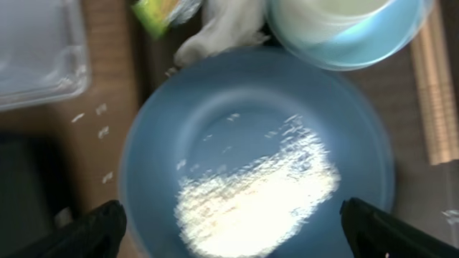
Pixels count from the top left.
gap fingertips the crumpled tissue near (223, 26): 13.5 cm
